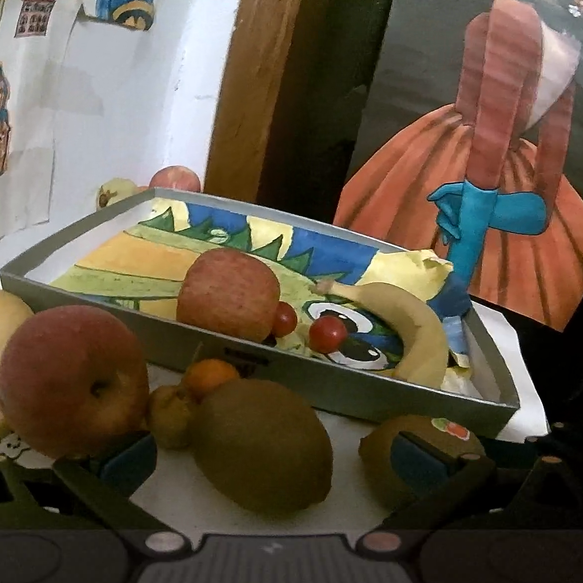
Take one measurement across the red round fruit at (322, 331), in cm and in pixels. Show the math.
True size ≈ 2.4 cm
Endpoints: (312, 324), (340, 345)
Size in the image = sqrt((340 - 312)^2 + (345 - 324)^2) = 35 px
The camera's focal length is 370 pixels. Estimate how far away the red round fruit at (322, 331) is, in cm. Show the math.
Depth = focal length * true size / size in the image = 370 * 2.4 / 35 = 25.4 cm
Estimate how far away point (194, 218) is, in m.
0.40
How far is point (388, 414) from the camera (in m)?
0.20
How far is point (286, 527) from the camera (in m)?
0.15
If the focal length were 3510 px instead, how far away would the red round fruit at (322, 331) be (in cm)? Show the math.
Depth = focal length * true size / size in the image = 3510 * 2.4 / 35 = 240.7 cm
